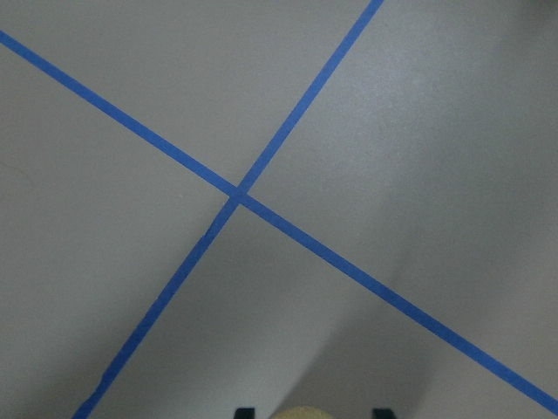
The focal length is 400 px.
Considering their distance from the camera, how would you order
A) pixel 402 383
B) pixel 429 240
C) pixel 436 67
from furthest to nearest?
pixel 436 67 > pixel 429 240 > pixel 402 383

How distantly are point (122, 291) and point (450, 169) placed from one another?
0.976ft

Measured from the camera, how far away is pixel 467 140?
35.6 cm

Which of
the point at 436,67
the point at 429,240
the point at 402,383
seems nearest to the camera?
the point at 402,383

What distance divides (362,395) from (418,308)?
3.25 inches

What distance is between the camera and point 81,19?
38.1 centimetres

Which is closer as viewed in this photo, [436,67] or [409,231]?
[409,231]

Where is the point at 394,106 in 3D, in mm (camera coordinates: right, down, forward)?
(103, -92, 363)

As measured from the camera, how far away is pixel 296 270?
33.6 centimetres

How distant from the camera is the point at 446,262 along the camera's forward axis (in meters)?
0.336

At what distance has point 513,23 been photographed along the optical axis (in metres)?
0.377

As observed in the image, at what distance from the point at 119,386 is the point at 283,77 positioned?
0.296 meters

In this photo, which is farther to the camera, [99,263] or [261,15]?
[261,15]

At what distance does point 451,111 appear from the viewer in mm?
361

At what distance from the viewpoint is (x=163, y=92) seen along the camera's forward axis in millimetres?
367

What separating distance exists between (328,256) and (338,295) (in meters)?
0.033

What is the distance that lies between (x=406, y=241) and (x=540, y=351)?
13.6 centimetres

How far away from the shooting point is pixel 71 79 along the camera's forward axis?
0.370 meters

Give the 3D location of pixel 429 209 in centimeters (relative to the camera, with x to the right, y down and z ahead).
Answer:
(12.8, 0.1, 34.5)

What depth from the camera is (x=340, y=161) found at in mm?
353

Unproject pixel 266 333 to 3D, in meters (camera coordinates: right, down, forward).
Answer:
(-0.011, 0.102, 0.327)

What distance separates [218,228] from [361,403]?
0.181m
